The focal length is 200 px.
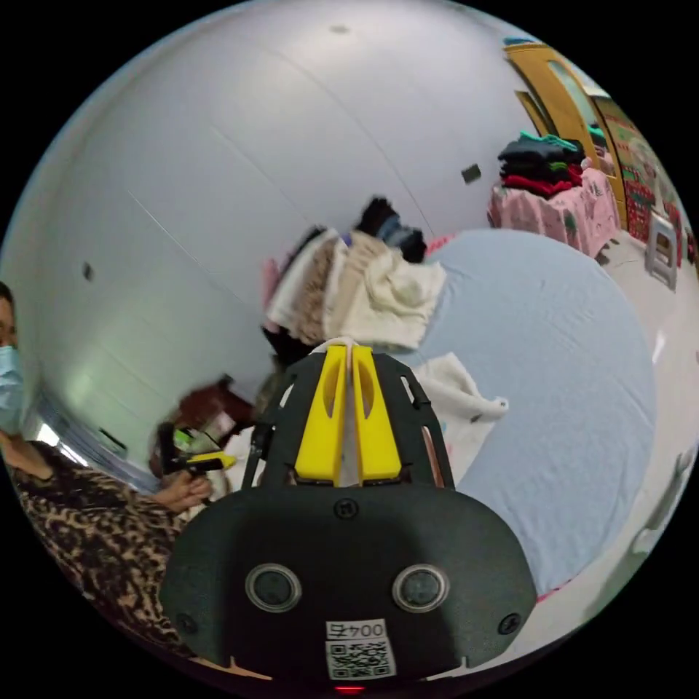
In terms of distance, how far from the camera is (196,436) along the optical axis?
1.451m

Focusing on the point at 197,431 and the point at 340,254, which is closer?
the point at 340,254

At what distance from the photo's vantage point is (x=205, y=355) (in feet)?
4.096

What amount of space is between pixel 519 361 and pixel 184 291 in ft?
5.081

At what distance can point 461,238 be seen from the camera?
747 mm

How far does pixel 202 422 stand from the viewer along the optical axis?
55.12 inches

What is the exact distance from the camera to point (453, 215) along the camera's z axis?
1.071 m

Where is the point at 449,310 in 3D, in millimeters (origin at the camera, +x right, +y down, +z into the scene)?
(310, -135, 573)

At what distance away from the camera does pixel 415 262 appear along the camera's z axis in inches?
31.07

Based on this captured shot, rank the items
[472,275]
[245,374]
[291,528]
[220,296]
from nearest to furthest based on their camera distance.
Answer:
[291,528] → [472,275] → [220,296] → [245,374]

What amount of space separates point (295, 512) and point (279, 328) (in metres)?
0.854

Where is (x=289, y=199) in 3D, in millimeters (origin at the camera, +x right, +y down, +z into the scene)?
(-308, -803, 857)

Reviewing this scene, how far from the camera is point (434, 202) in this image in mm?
1007

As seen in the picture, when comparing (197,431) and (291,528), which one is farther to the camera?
(197,431)

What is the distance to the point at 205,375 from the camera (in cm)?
133.5

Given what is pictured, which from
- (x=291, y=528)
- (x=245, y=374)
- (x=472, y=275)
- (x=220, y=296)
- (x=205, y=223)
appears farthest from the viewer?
(x=245, y=374)

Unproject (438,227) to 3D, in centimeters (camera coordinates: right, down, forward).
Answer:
(59.3, -83.4, 111.5)

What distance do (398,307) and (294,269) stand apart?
1.268 ft

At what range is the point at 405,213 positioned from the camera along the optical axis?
1032mm

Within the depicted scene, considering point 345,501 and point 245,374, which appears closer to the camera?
point 345,501

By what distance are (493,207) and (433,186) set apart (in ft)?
1.612

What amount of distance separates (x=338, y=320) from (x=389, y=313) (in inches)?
6.95

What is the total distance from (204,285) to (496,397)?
1.406 meters
